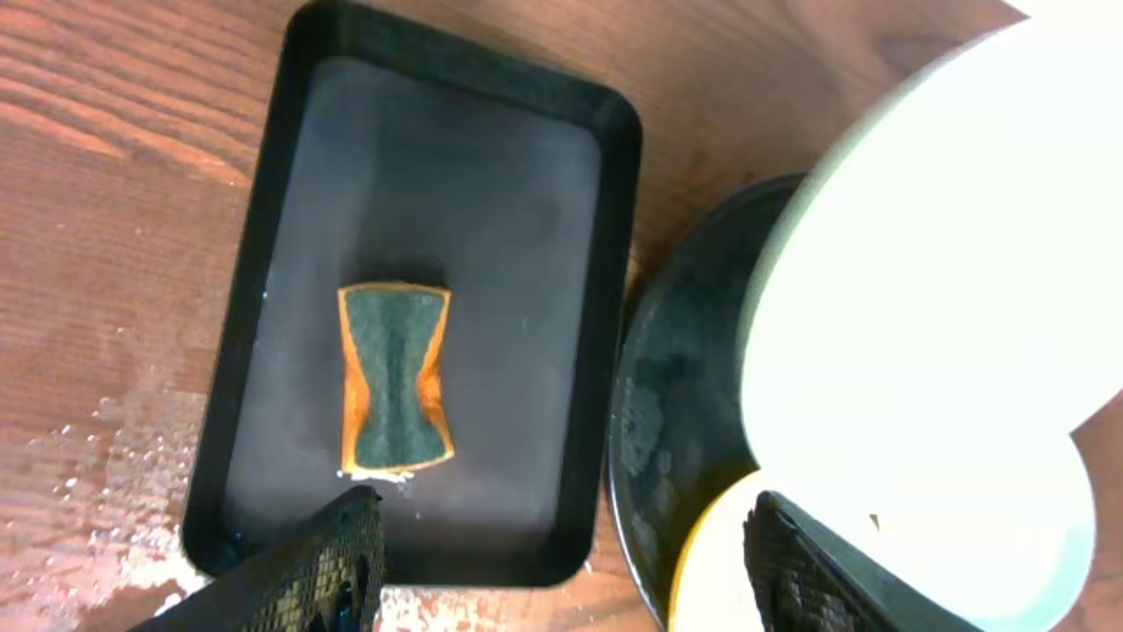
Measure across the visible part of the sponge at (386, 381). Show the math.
Physical size ≈ 4.7 cm
Opposite edges: (345, 382), (442, 381)
Apparent size = √((442 − 345)² + (382 − 381)²) = 97 px
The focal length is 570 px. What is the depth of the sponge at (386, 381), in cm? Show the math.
Distance from the camera = focal length × physical size ÷ apparent size = 570 × 4.7 ÷ 97 = 27.6 cm
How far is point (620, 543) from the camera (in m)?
0.330
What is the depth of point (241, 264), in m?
0.269
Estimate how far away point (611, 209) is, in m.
0.352
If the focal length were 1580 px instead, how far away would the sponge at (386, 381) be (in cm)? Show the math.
Distance from the camera = focal length × physical size ÷ apparent size = 1580 × 4.7 ÷ 97 = 76.6 cm
